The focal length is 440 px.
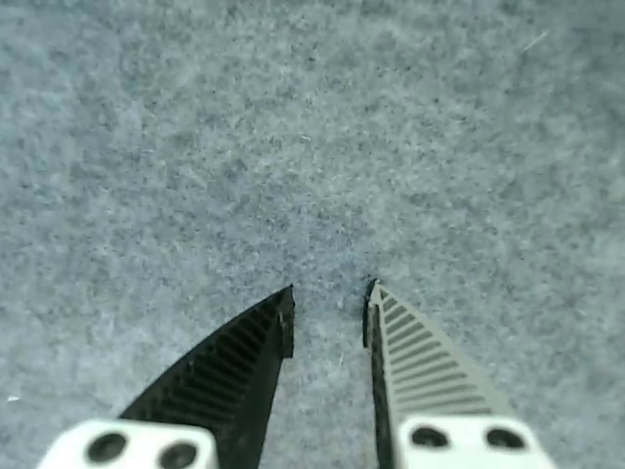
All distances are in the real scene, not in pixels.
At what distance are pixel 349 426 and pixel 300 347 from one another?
0.090 feet

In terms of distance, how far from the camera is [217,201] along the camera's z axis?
122mm

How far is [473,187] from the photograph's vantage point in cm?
11.7

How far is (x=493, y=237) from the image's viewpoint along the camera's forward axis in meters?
0.118

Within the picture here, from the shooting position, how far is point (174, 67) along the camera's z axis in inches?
4.60

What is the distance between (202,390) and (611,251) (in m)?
0.108

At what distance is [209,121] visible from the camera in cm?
11.8

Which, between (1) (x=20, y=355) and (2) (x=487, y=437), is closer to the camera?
(2) (x=487, y=437)

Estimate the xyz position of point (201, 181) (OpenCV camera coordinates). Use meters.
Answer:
(-0.030, -0.014, 0.121)

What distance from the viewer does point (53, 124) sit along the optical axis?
121 mm

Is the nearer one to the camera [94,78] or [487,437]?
[487,437]

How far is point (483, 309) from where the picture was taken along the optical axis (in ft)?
0.398

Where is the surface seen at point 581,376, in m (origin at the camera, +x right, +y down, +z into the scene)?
(0.074, 0.040, 0.122)

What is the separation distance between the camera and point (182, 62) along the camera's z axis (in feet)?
0.382

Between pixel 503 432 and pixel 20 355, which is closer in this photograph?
pixel 503 432

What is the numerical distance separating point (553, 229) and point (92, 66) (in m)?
0.130

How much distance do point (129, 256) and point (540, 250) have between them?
113 millimetres

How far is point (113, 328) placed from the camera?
12.9 cm

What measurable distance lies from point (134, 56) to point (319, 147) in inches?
2.14

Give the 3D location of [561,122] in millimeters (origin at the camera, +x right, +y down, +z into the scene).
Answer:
(64, -28, 113)

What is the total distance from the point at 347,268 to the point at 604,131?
7.5cm
